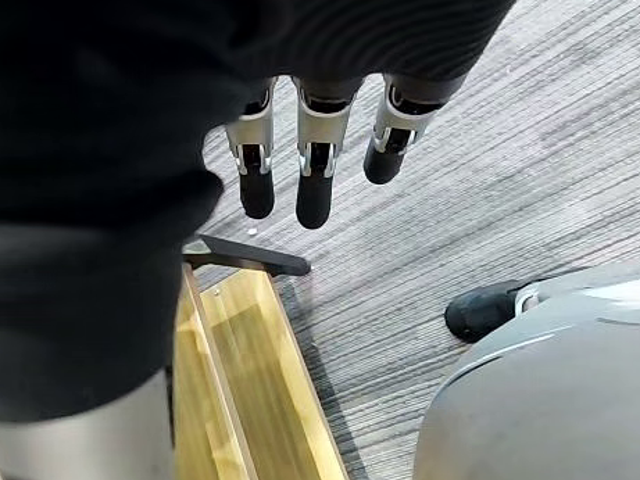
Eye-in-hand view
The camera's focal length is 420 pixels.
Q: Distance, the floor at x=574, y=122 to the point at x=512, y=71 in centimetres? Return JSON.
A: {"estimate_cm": 9.9}
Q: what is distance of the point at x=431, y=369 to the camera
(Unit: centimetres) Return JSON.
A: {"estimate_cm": 54.8}
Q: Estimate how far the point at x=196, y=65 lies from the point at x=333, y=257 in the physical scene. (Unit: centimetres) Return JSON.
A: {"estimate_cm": 57.5}
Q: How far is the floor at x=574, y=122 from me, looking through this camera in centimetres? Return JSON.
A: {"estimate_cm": 52.1}
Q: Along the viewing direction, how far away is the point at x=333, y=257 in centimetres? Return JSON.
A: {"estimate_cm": 61.9}
